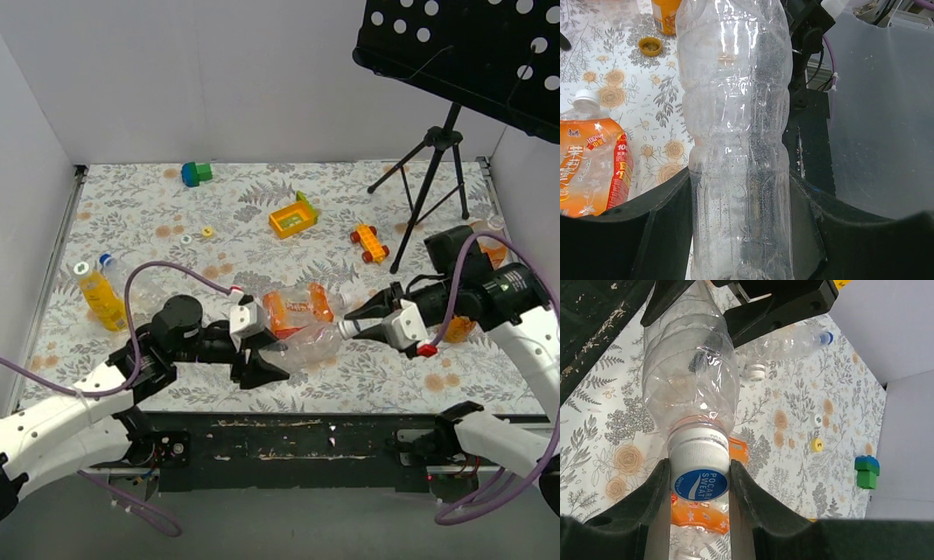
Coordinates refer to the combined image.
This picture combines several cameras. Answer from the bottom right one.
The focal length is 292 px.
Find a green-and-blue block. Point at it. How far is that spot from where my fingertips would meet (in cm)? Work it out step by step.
Where the fingertips would meet: at (702, 467), depth ≈ 14.9 cm
Green-and-blue block: at (867, 474), depth ≈ 70.9 cm
Forward = object depth − fingertip depth = 70.9 − 14.9 = 56.0 cm
Right of the fingertips ≈ 39.8 cm
Down from the fingertips ≈ 9.0 cm
Distance = √(forward² + right² + down²) = √(56.0² + 39.8² + 9.0²) = 69.3 cm
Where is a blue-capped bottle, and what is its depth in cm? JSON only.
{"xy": [791, 342], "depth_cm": 54.7}
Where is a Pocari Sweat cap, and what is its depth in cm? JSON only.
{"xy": [700, 471], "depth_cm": 12.8}
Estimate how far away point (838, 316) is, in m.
0.809
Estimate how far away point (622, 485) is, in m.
0.386
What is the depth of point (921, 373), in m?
0.854
